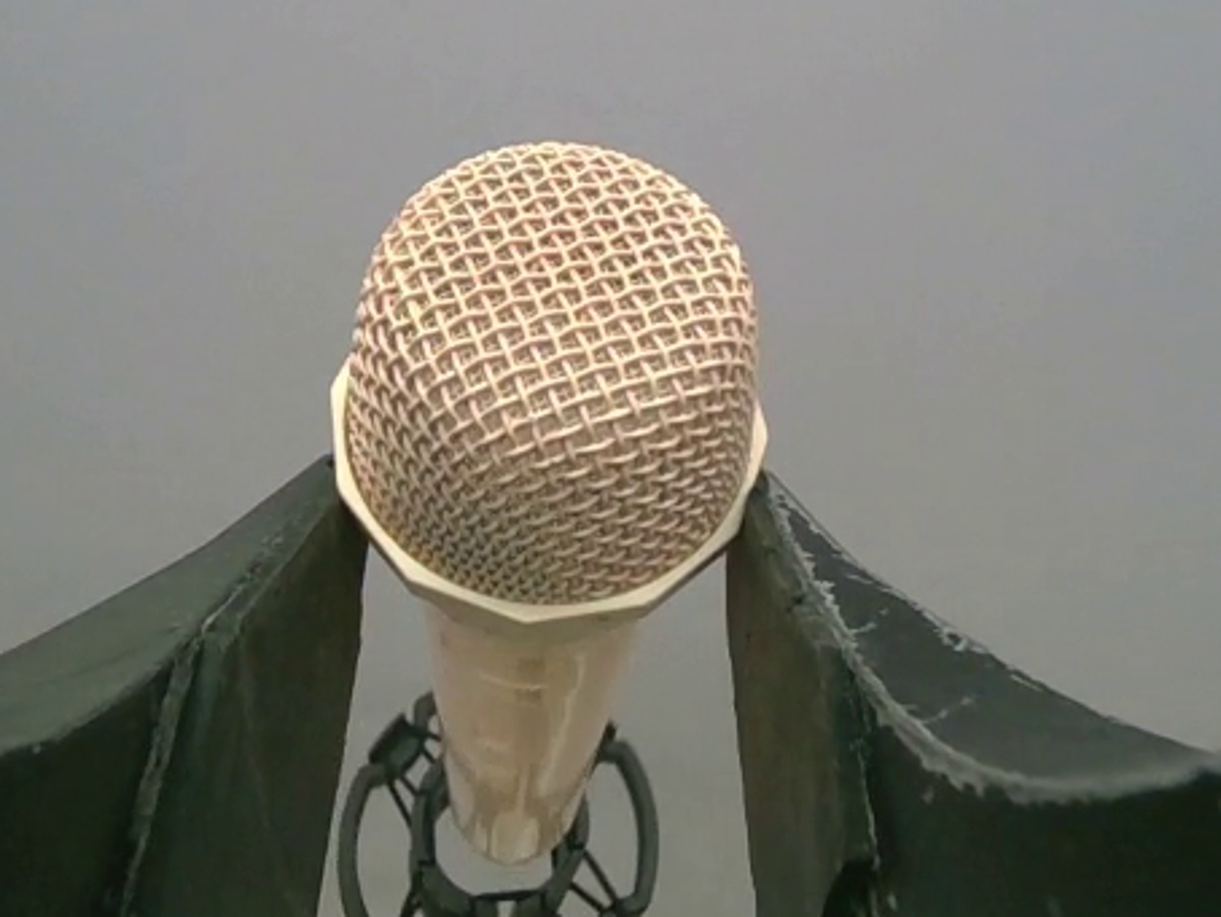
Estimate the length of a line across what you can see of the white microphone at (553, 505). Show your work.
Actual size: about 4.1 cm
Endpoints: (334, 432), (712, 558)
Size in pixels = sqrt((712 - 334)^2 + (558 - 432)^2) = 398 px
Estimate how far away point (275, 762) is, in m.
0.096
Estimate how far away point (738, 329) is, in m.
0.114
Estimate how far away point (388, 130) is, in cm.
30.9
